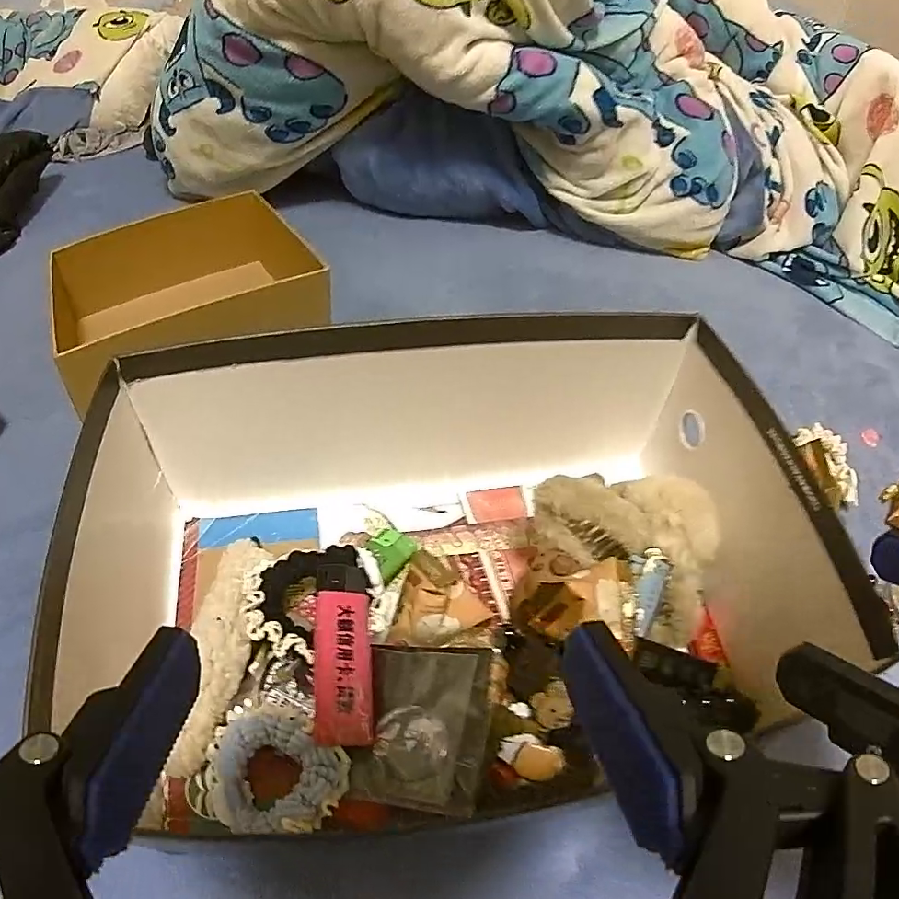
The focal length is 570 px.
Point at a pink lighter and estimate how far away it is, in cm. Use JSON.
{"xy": [343, 645], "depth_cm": 22.1}
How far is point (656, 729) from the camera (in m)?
0.074
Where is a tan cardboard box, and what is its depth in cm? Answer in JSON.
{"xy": [215, 268], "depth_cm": 49.1}
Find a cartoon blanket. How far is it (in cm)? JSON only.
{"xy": [743, 106], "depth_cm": 44.1}
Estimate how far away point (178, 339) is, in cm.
34.1
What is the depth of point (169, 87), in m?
0.480
